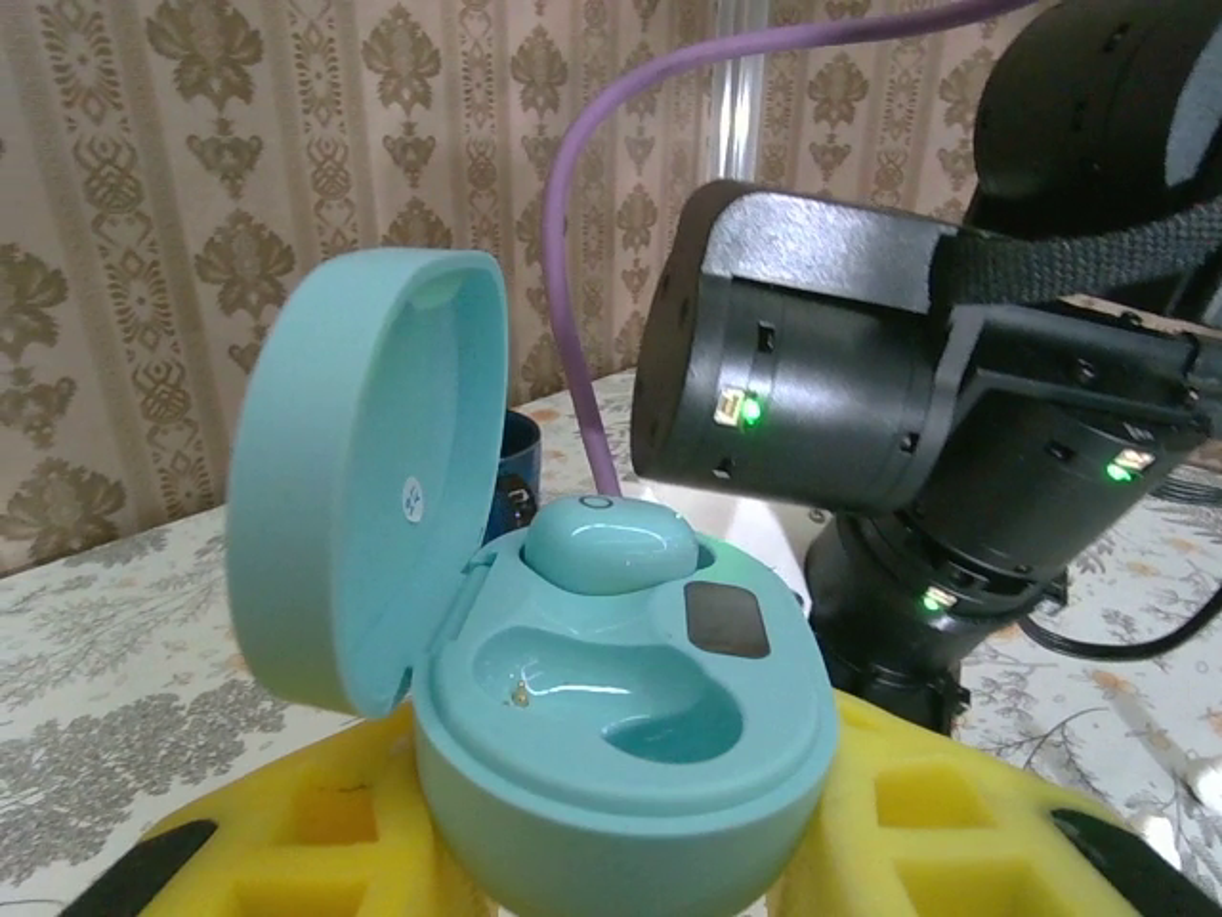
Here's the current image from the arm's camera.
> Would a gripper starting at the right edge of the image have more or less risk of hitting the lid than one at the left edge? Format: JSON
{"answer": "less"}
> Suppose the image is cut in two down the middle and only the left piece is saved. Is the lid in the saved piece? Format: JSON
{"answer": "yes"}
